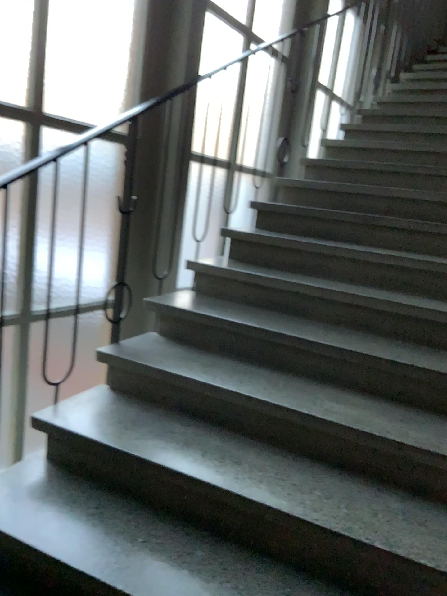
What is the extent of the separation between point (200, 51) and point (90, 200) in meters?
1.17

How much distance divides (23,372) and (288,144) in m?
2.58

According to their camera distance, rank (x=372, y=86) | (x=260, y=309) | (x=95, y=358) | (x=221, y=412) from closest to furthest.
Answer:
(x=221, y=412), (x=95, y=358), (x=260, y=309), (x=372, y=86)

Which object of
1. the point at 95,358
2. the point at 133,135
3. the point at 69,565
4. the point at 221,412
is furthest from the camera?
the point at 133,135

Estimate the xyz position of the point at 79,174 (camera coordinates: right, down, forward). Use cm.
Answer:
(-59, -48, 206)

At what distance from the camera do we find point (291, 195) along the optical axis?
3195mm

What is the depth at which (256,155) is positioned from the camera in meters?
3.74

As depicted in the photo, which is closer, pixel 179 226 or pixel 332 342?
pixel 332 342

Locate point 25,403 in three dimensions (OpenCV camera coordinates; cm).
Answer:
(-65, 37, 165)

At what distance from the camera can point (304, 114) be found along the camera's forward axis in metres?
3.89

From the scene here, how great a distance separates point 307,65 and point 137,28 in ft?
6.00

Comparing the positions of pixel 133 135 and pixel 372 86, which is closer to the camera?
pixel 133 135

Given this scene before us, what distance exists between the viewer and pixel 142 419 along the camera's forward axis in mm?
1762

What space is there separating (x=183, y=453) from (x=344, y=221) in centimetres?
176

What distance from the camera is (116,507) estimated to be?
1.50 meters

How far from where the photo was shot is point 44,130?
6.76 feet

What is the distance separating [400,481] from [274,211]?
188 cm

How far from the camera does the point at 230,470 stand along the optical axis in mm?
1504

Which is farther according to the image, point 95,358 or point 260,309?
point 260,309

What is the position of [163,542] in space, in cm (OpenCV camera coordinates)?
(-16, 69, 138)

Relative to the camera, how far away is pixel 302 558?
137cm

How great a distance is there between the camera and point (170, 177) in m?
2.71

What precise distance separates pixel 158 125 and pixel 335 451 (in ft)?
6.22
